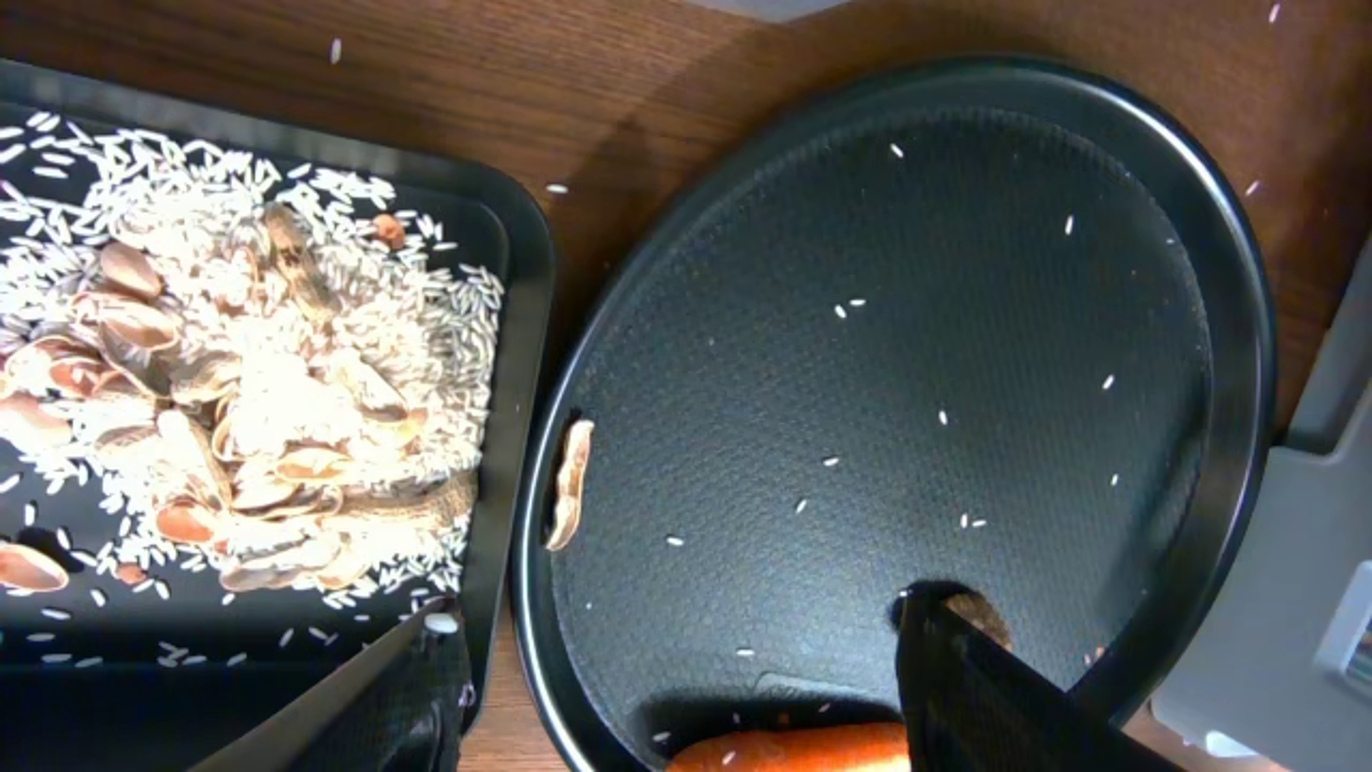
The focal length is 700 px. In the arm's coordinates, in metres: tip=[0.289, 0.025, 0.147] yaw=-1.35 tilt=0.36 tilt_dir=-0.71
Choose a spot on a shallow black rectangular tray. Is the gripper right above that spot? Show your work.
Shallow black rectangular tray: pixel (131, 710)
Going straight down, the gripper lands at: (557, 392)
Error right in the image ≈ -0.135 m
Error up in the image ≈ -0.095 m
Image right, in the arm's axes = (cos(yaw), sin(yaw)) = (cos(-1.35), sin(-1.35)) = (0.219, -0.976)
Image up, in the arm's axes = (-sin(yaw), cos(yaw)) = (0.976, 0.219)
Move = error right × image right + error up × image up = -0.135 × (0.219, -0.976) + (-0.095) × (0.976, 0.219) = (-0.122, 0.111) m
Target = tip + move = (0.289, 0.025) + (-0.122, 0.111) = (0.167, 0.136) m
Length of the move = √((-0.122)² + 0.111²) = 0.165 m
Lined up (within 0.02 m)? 0.165 ≥ 0.02, so no
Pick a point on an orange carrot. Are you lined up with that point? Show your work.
Orange carrot: pixel (845, 740)
Going straight down, the gripper lands at: (557, 392)
Error right in the image ≈ 0.121 m
Error up in the image ≈ -0.171 m
Image right, in the arm's axes = (cos(yaw), sin(yaw)) = (cos(-1.35), sin(-1.35)) = (0.219, -0.976)
Image up, in the arm's axes = (-sin(yaw), cos(yaw)) = (0.976, 0.219)
Move = error right × image right + error up × image up = 0.121 × (0.219, -0.976) + (-0.171) × (0.976, 0.219) = (-0.140, -0.156) m
Target = tip + move = (0.289, 0.025) + (-0.140, -0.156) = (0.149, -0.131) m
Length of the move = √((-0.140)² + (-0.156)²) = 0.210 m
Lined up (within 0.02 m)? 0.210 ≥ 0.02, so no
